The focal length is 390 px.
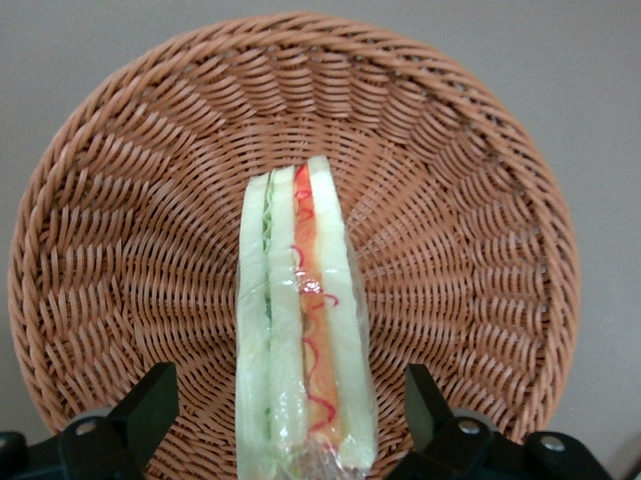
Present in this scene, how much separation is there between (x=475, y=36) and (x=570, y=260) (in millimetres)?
141

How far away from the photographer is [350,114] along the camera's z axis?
0.712 feet

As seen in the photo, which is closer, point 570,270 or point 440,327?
point 570,270

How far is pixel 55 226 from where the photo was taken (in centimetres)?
20.0

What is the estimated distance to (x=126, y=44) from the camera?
23.0 cm

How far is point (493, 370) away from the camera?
0.22 m

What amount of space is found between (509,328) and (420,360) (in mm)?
58

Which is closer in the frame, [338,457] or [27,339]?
[338,457]

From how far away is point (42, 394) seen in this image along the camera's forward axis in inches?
8.05

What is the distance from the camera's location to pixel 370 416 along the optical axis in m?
0.14

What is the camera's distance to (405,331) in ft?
0.79

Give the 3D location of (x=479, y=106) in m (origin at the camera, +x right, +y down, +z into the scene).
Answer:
(0.074, -0.066, 0.184)

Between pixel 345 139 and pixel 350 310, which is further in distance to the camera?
pixel 345 139

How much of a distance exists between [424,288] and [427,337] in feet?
0.10

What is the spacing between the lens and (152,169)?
0.730ft

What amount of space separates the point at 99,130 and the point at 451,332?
226 mm

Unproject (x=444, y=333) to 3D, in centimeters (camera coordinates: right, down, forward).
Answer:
(7.5, 5.5, 24.2)

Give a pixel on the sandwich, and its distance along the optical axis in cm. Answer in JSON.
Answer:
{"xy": [300, 330], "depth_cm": 14.4}
